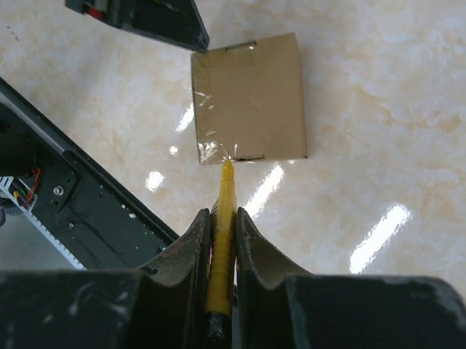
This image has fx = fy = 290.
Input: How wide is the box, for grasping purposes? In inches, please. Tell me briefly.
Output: That'd be about 4.1 inches.
